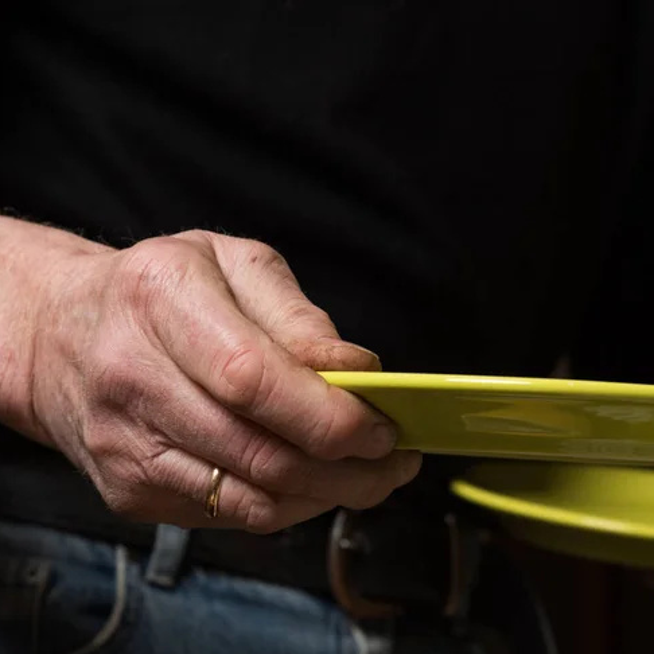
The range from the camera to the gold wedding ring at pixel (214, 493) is 0.538 meters.
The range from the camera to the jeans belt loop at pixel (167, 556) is 0.701 meters.
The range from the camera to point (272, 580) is 0.730 meters.
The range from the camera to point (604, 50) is 0.729 meters.
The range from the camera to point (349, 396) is 0.494 meters.
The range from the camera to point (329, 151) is 0.675 meters.
